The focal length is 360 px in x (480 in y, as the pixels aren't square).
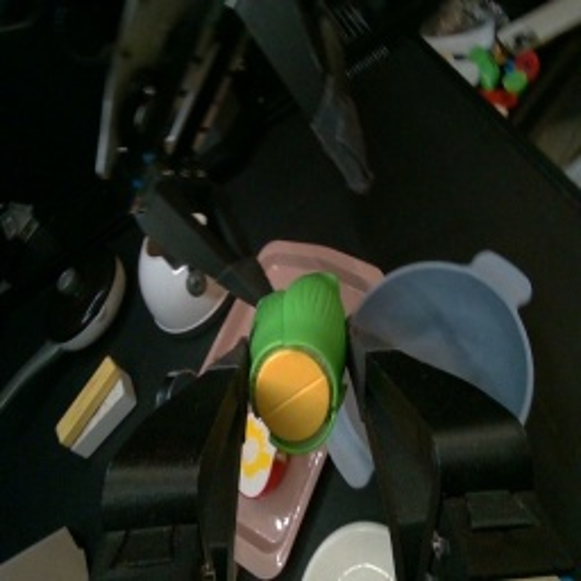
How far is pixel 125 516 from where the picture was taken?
69mm

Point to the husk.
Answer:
(298,341)

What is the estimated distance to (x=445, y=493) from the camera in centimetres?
7.2

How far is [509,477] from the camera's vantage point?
0.072 m

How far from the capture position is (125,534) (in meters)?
0.069
